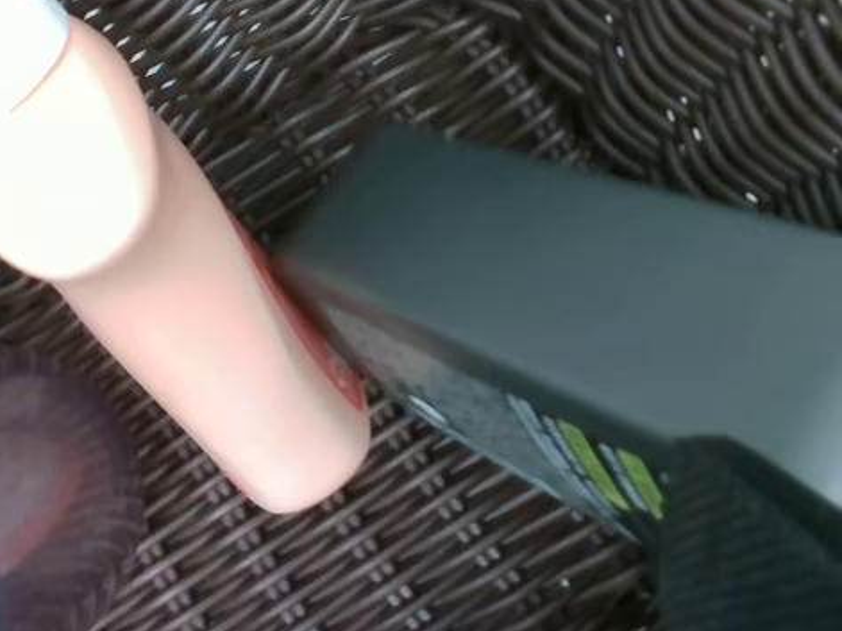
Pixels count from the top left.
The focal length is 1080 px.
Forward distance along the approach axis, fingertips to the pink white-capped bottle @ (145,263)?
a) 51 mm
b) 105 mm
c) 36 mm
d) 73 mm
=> a
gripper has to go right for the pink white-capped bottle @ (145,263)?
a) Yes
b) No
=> b
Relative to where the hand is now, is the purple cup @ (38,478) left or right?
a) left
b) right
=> a
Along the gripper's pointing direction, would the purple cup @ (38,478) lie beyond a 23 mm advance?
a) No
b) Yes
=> b
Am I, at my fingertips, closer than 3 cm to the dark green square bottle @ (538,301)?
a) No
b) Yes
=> a
